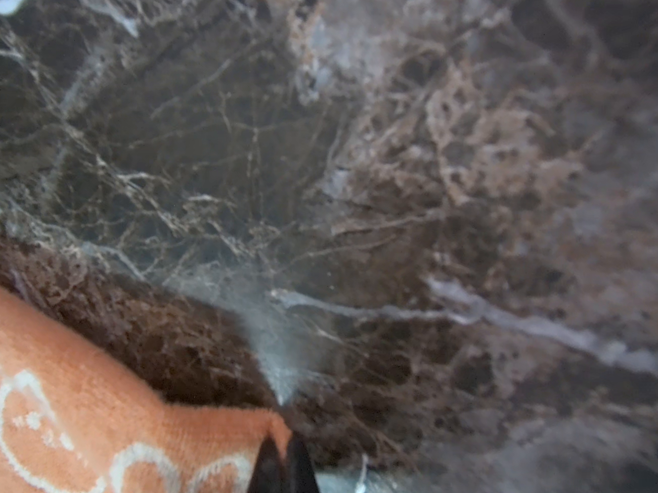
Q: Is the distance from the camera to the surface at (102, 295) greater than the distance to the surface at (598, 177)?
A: yes
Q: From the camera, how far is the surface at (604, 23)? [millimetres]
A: 70mm
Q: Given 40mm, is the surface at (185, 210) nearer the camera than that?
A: no
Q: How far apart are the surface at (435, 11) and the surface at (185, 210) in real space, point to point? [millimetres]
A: 70mm
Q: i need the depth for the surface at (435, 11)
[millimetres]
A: 73mm
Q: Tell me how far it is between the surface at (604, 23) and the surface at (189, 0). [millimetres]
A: 83mm
